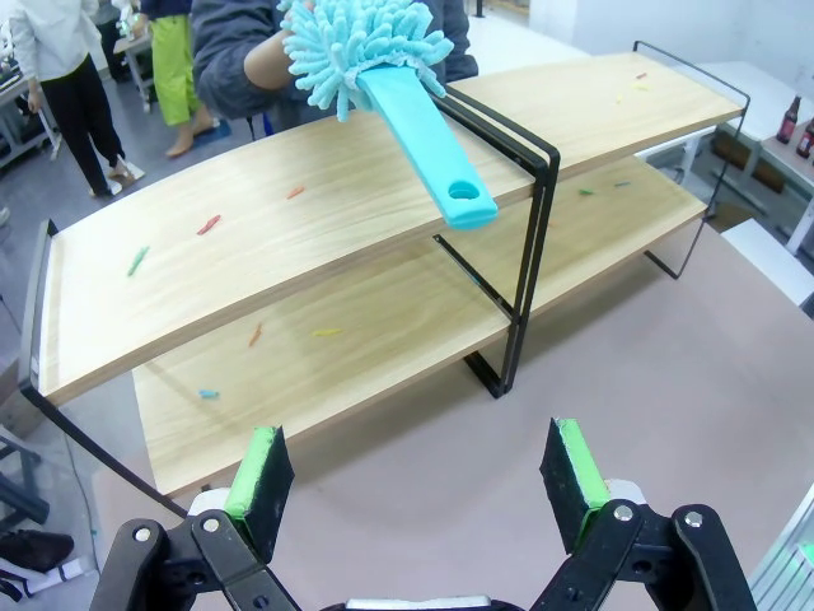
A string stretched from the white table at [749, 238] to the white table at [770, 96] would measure 90.5 centimeters.
